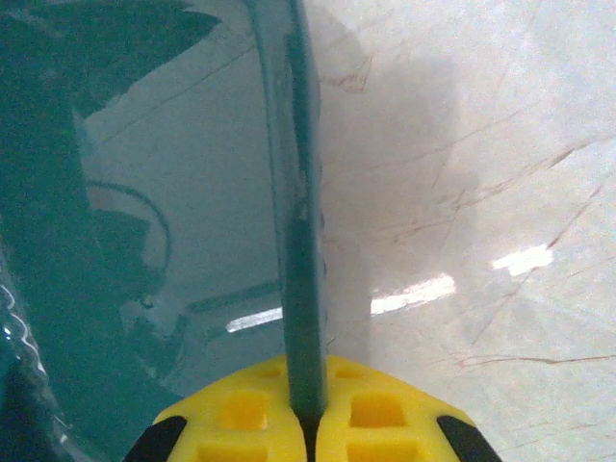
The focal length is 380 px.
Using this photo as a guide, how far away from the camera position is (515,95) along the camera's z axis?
10.4cm

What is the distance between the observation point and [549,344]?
0.12m

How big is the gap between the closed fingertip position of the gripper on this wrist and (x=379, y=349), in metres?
0.05

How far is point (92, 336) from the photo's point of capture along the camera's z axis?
0.17m

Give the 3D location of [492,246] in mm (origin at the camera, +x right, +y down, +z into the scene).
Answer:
(59, 5, 118)

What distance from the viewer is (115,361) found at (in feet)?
0.55

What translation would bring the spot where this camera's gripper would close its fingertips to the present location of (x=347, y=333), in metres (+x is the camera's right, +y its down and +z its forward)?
(0.015, 0.002, 0.046)

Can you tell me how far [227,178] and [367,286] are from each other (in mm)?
61

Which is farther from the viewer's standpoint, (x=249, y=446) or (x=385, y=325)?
(x=385, y=325)

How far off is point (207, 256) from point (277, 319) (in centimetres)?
3.5

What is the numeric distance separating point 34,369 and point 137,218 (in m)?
0.11

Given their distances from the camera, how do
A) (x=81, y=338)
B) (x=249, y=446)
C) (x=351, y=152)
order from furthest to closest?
(x=81, y=338), (x=351, y=152), (x=249, y=446)

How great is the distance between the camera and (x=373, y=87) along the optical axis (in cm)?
11.2

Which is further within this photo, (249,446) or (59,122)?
(59,122)

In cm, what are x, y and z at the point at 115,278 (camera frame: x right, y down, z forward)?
(-7.7, 1.9, 15.4)

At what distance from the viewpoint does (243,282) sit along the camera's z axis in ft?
0.46

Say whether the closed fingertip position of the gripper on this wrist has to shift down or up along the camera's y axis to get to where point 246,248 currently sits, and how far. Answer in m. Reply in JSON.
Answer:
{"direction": "up", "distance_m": 0.029}

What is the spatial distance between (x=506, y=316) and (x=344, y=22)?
0.10m

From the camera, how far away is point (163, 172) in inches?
5.31

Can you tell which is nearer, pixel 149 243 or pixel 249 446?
pixel 249 446

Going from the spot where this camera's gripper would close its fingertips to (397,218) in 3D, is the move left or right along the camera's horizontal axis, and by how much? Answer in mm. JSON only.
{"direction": "right", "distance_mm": 29}

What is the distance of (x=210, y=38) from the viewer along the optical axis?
0.386 feet

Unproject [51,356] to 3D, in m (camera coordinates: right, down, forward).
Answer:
(-0.122, 0.060, 0.181)

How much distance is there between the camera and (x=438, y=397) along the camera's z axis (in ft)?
0.46

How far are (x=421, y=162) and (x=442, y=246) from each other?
0.03 meters

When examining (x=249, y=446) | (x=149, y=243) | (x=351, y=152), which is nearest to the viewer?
(x=249, y=446)

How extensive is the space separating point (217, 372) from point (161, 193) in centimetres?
7.5
